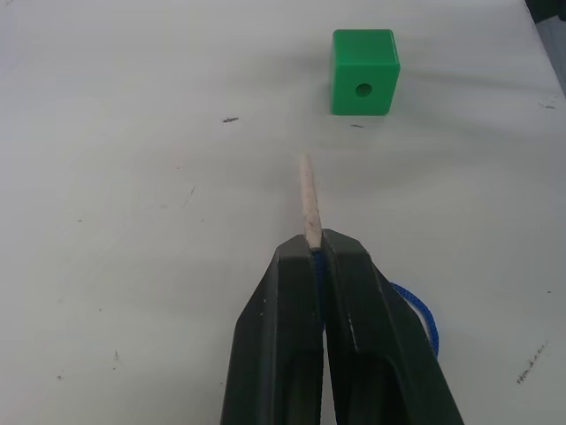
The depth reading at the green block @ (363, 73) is 6.1 inches.
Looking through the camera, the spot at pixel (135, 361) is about 4.5 inches away.
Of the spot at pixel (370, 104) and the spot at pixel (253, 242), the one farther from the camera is the spot at pixel (370, 104).
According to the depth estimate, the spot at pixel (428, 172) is 6.0 inches from the camera.
